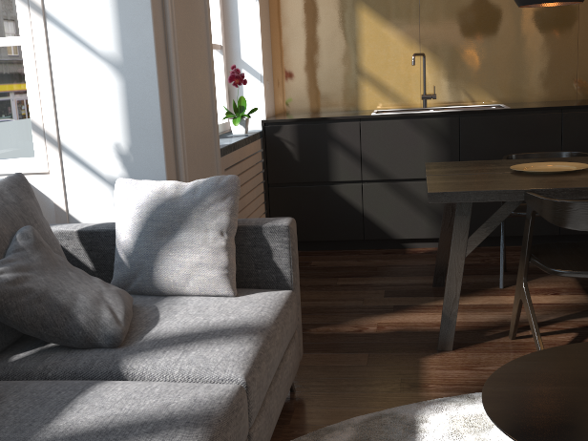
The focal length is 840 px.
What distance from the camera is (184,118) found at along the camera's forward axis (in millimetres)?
3825

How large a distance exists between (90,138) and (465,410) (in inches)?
73.6

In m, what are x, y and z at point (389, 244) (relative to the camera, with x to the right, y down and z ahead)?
(0.64, 0.16, 5.65)

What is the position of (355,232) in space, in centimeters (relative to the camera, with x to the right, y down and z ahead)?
(41, 8, 563)

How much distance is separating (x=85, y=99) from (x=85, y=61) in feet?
0.50

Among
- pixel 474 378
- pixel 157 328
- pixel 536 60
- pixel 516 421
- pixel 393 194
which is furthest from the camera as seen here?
pixel 536 60

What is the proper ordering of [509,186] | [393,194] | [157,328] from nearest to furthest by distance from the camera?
[157,328]
[509,186]
[393,194]

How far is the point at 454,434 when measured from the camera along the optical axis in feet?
8.88

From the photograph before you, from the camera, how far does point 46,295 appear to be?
245 cm

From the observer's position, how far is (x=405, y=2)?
601 cm

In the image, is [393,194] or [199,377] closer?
[199,377]

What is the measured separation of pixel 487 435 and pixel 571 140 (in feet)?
10.2

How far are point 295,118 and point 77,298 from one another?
3245mm

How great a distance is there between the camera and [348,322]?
4.04 m

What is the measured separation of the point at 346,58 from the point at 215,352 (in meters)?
4.10

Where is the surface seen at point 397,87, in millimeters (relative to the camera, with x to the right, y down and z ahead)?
(740, -947, 6121)

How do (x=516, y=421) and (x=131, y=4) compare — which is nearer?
(x=516, y=421)

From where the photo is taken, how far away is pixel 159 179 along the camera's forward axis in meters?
3.53

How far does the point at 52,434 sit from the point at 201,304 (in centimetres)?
107

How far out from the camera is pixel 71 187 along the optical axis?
11.8 ft

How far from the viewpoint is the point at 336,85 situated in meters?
6.18

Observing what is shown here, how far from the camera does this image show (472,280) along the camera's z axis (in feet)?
15.5

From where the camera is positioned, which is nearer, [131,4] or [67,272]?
[67,272]
